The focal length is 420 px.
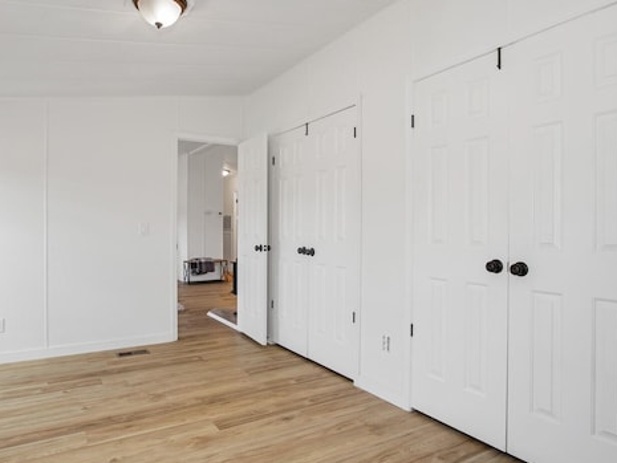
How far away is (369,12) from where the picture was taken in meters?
2.91

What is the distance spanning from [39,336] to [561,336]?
159 inches

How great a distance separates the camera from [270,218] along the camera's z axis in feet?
14.4

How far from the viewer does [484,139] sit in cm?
235

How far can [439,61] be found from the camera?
2565mm

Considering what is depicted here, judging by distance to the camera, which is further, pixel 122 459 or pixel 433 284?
pixel 433 284

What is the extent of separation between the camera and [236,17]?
8.68ft

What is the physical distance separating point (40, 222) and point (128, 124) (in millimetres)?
1257

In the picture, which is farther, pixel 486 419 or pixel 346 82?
pixel 346 82

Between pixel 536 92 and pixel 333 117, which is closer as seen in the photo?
pixel 536 92

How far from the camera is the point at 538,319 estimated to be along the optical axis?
2.14m

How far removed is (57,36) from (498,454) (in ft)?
11.6

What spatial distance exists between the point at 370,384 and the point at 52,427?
2088 millimetres

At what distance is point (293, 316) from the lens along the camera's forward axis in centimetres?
407

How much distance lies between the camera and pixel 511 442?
228cm

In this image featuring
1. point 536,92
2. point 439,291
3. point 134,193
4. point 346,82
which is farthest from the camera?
point 134,193

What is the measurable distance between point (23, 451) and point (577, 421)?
276 centimetres

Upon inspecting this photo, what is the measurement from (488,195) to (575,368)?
89 centimetres

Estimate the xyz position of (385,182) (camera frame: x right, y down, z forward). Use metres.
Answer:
(0.52, -0.34, 2.95)

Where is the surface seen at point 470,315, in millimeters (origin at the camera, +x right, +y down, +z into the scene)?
(886, 460, 2453)

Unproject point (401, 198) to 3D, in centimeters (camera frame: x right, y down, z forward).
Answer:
(60, -22, 282)

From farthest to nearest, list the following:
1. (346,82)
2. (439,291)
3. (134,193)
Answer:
1. (134,193)
2. (346,82)
3. (439,291)

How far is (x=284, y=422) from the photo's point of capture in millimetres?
2635
